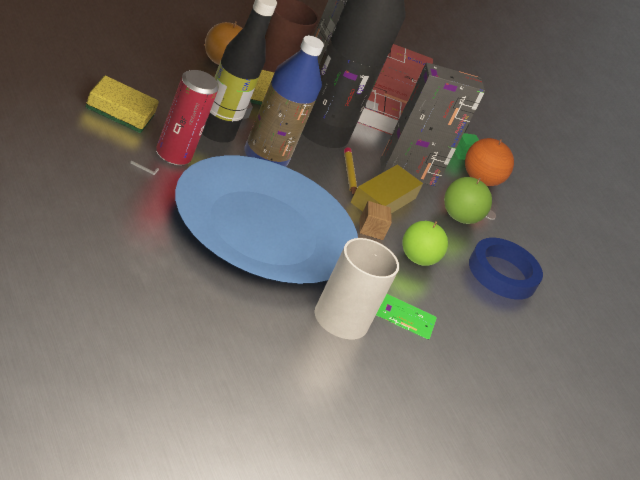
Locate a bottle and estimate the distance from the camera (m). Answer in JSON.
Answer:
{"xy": [287, 105], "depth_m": 2.116}

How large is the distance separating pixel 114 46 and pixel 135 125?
0.213 metres

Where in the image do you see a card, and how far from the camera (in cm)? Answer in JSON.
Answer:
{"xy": [407, 316], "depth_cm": 202.8}

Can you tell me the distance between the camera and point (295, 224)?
2093mm

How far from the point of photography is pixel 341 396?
6.091ft

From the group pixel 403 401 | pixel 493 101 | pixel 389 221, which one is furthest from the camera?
pixel 493 101

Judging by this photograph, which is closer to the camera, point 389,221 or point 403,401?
point 403,401

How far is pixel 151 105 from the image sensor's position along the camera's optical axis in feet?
7.047

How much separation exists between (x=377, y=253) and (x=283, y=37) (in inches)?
20.85

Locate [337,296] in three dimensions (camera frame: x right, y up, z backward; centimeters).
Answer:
(2.2, -7.3, -191.6)

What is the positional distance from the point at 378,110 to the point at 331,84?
160 mm

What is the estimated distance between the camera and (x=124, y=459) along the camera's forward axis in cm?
164.9

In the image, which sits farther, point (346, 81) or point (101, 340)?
point (346, 81)

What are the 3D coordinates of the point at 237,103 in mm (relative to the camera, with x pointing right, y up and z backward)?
(-119, 197, -2150)

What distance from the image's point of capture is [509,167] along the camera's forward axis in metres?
2.327

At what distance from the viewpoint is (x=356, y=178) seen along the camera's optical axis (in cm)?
224.6

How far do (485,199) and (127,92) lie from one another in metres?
0.550

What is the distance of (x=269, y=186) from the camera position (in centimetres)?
213.3

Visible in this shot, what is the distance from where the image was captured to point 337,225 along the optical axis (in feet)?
6.911
